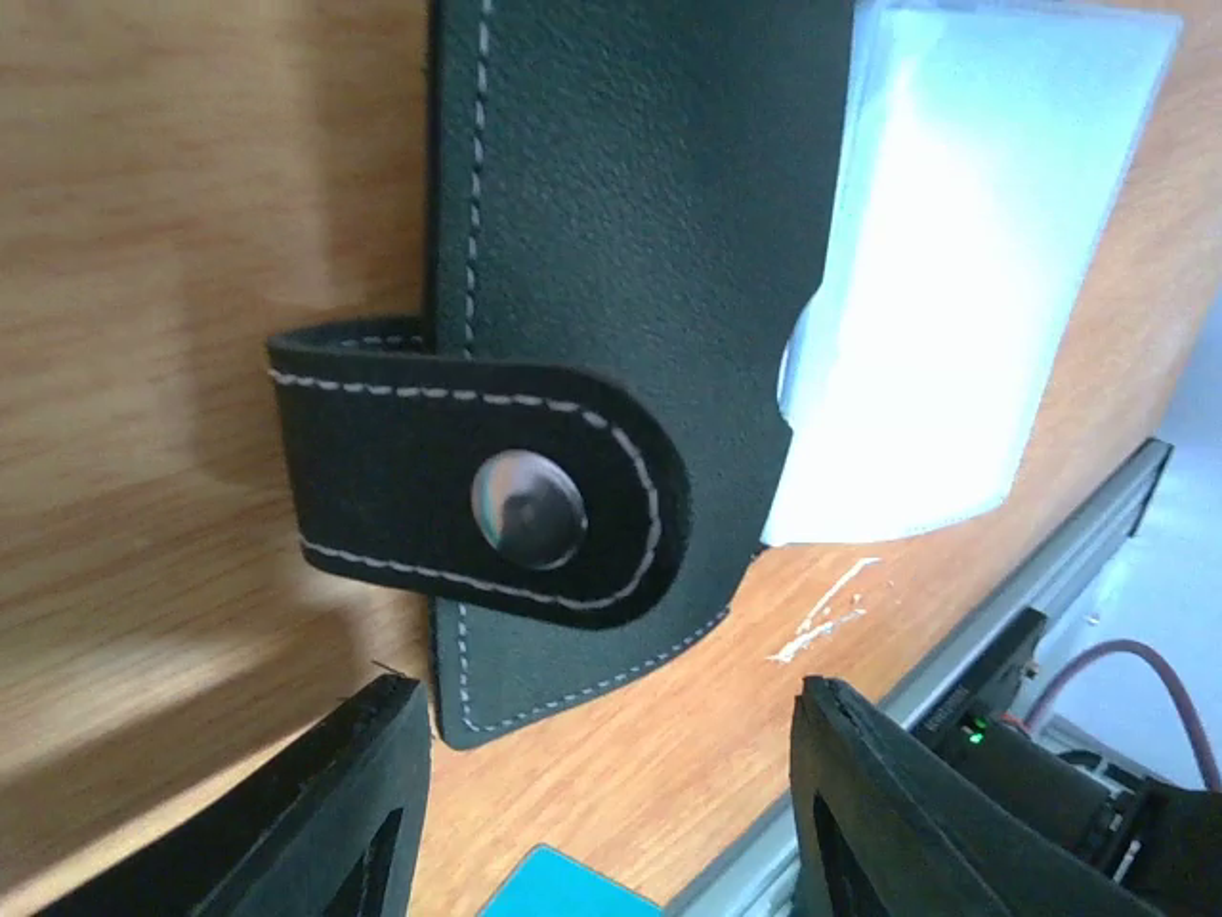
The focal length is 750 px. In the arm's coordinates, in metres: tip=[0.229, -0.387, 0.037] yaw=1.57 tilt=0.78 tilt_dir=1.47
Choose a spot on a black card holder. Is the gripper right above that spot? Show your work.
Black card holder: at (638, 151)
Going straight down, the gripper lands at: (523, 644)
Gap right in the image ≈ 0.015 m
Gap up in the image ≈ 0.065 m
Image right, in the arm's axes = (cos(yaw), sin(yaw)) = (cos(1.57), sin(1.57)) = (0.001, 1.000)
Image up, in the arm's axes = (-sin(yaw), cos(yaw)) = (-1.000, 0.001)
Move = gap right × image right + gap up × image up = 0.015 × (0.001, 1.000) + 0.065 × (-1.000, 0.001) = (-0.065, 0.015) m
Target = tip + move = (0.229, -0.387) + (-0.065, 0.015) = (0.164, -0.372) m
Length of the move = √((-0.065)² + 0.015²) = 0.067 m
Lined up (within 0.02 m)? 0.067 ≥ 0.02, so no
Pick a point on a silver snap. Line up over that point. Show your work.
Silver snap: at (527, 507)
Going straight down, the gripper lands at: (523, 644)
Gap right in the image ≈ -0.014 m
Gap up in the image ≈ 0.042 m
Image right, in the arm's axes = (cos(yaw), sin(yaw)) = (cos(1.57), sin(1.57)) = (0.001, 1.000)
Image up, in the arm's axes = (-sin(yaw), cos(yaw)) = (-1.000, 0.001)
Move = gap right × image right + gap up × image up = -0.014 × (0.001, 1.000) + 0.042 × (-1.000, 0.001) = (-0.042, -0.014) m
Target = tip + move = (0.229, -0.387) + (-0.042, -0.014) = (0.187, -0.401) m
Length of the move = √((-0.042)² + (-0.014)²) = 0.044 m
Already lined up (within 0.02 m)? 0.044 ≥ 0.02, so no
